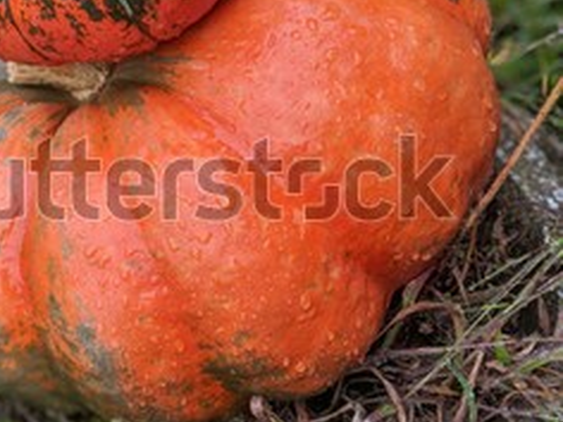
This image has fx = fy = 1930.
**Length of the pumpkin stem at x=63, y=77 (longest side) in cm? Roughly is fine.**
5 cm

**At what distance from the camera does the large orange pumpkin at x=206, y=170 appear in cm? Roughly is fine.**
84 cm

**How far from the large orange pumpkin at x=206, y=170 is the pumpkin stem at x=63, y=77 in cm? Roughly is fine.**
10 cm

